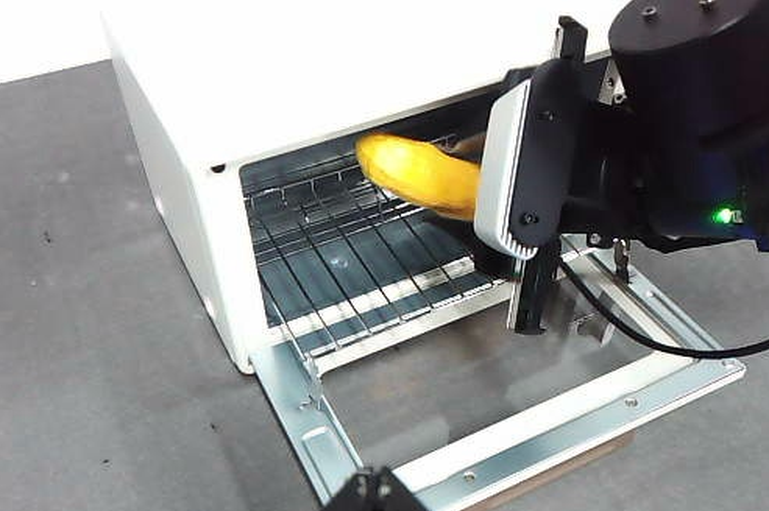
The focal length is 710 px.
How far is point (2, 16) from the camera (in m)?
0.73
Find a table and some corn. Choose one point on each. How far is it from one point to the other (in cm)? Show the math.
Table: at (49, 363), depth ≈ 52.6 cm
Corn: at (418, 169), depth ≈ 37.1 cm
Offset across the image ≈ 28.4 cm
Depth offset = 52.6 - 37.1 = 15.5 cm
Straight-line distance = √(offset across the image² + depth offset²) = √(28.4² + 15.5²) = 32.4 cm
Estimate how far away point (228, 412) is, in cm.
49.8
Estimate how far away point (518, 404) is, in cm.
50.1
